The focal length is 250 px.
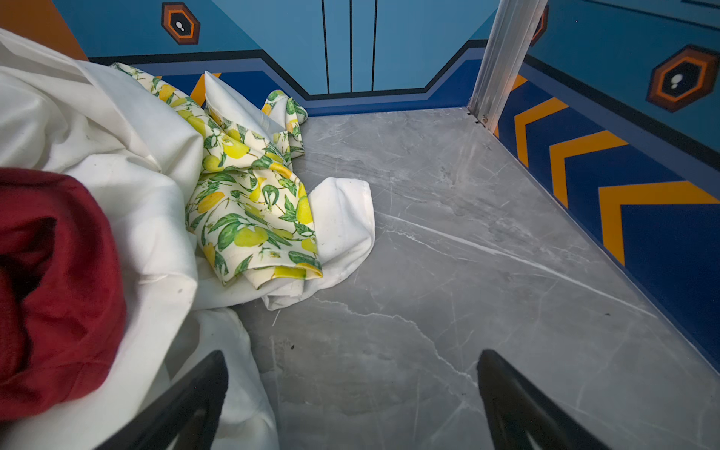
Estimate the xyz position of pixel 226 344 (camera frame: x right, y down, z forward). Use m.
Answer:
(-0.079, 0.066, 0.149)

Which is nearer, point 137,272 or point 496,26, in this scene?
point 137,272

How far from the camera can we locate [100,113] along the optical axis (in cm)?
17.8

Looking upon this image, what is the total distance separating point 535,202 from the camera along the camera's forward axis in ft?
0.89

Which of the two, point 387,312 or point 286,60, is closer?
point 387,312

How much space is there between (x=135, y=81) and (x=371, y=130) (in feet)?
0.85

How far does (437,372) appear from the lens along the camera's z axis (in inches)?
6.55

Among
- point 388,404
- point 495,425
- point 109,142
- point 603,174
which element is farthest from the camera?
point 603,174

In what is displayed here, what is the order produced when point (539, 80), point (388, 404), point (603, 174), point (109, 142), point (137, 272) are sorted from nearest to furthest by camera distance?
1. point (137, 272)
2. point (388, 404)
3. point (109, 142)
4. point (603, 174)
5. point (539, 80)

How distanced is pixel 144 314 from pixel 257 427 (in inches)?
2.98

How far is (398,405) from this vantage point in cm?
15.4

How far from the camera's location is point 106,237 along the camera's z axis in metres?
0.12

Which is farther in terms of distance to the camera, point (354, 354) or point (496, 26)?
point (496, 26)

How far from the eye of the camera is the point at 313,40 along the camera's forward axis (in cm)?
35.5

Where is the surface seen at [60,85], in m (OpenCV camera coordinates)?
(-0.204, -0.090, 0.163)

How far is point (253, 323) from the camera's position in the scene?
0.600 feet

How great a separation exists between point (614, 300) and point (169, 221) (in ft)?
1.03

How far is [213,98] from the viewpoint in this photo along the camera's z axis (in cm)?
24.2

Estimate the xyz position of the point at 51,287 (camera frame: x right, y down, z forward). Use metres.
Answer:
(-0.146, 0.028, 0.115)

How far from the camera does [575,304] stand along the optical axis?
0.653 ft

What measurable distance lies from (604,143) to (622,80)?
5.8 cm

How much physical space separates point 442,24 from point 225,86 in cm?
31.6

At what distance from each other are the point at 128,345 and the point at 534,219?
12.48 inches
